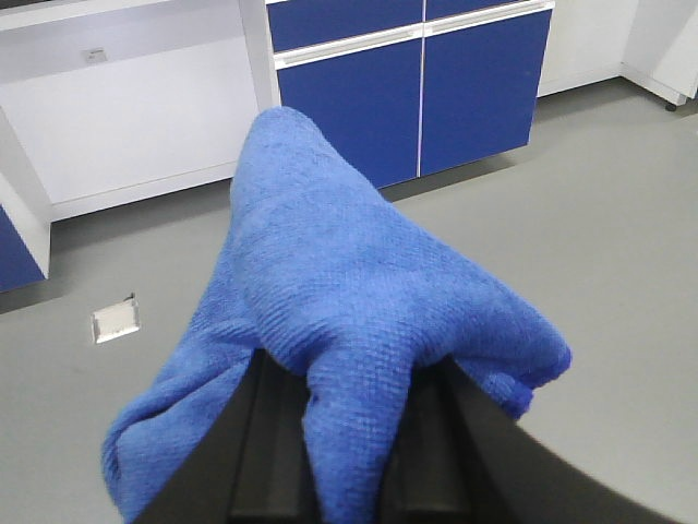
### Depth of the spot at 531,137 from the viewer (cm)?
196.0 centimetres.

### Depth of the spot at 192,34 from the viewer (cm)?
151.5 centimetres.

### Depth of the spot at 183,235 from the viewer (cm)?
165.4 centimetres.

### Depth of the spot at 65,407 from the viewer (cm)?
121.2 centimetres.

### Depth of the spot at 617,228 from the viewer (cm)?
155.6 centimetres.

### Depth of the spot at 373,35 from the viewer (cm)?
134.1 centimetres.

